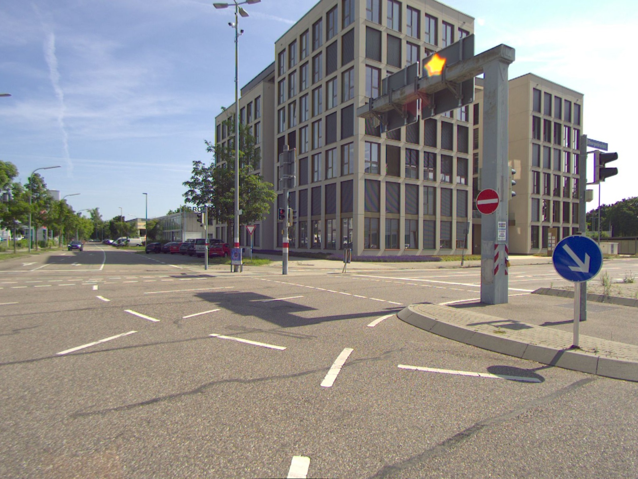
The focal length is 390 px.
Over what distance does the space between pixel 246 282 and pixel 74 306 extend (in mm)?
6205

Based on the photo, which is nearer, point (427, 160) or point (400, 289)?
point (400, 289)

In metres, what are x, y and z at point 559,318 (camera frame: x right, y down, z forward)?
(4.51, 1.44, 7.66)

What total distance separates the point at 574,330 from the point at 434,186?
38254mm

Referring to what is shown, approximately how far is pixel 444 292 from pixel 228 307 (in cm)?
597

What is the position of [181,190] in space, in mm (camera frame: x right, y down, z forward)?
(-11666, -3988, 32765)

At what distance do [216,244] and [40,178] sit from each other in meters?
25.6

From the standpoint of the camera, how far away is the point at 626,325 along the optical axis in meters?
7.31

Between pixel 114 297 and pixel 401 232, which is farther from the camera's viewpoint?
pixel 401 232

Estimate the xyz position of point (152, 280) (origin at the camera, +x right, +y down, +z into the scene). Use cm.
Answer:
(-607, 141, 1393)

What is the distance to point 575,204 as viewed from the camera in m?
61.3

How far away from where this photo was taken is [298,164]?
4613cm

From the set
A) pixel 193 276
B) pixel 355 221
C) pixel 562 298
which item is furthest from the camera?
pixel 355 221

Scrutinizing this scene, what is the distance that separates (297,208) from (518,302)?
38.1m

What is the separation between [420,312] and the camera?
702 cm

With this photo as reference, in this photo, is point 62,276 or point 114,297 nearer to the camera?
point 114,297

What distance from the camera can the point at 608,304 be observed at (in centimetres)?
941

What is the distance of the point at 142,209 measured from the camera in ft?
191

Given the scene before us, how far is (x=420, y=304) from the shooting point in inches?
311

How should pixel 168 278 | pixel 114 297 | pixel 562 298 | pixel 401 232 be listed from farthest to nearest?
pixel 401 232 → pixel 168 278 → pixel 562 298 → pixel 114 297

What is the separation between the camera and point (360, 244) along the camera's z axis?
37621mm

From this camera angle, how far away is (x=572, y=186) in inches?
2408

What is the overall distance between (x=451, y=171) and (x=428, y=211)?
5646mm
